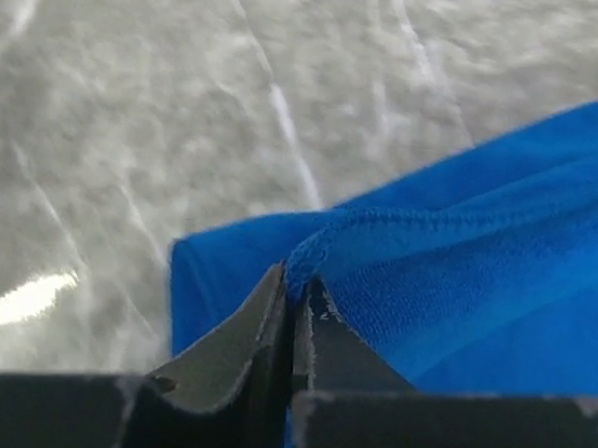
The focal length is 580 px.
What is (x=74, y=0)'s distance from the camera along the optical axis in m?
0.28

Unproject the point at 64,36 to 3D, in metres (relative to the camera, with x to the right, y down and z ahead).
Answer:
(-0.113, -0.091, 0.281)

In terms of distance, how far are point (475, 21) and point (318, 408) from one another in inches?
14.89

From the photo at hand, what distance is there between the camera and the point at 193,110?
0.978 feet

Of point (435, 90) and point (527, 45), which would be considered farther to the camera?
point (527, 45)

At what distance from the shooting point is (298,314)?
0.12m

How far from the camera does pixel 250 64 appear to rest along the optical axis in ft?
1.02

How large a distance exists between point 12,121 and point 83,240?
0.06 metres

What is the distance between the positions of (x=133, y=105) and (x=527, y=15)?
0.875 feet

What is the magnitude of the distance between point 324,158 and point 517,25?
0.566 ft

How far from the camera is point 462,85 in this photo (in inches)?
14.02

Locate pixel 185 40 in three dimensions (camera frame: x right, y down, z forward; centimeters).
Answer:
(-5.9, -9.6, 30.1)

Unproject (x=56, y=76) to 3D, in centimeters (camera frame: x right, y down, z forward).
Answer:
(-11.5, -7.1, 27.8)

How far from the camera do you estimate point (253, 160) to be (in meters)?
0.31

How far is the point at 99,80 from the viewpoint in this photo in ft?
0.93

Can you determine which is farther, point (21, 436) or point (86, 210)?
point (86, 210)

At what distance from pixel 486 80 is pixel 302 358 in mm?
317

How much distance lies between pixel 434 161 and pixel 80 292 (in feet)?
0.68

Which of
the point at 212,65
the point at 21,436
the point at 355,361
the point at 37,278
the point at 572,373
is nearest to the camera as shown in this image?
the point at 21,436

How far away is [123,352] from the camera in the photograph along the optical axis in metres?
0.27

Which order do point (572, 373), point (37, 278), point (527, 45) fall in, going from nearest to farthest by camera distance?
1. point (37, 278)
2. point (572, 373)
3. point (527, 45)

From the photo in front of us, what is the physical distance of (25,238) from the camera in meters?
0.27
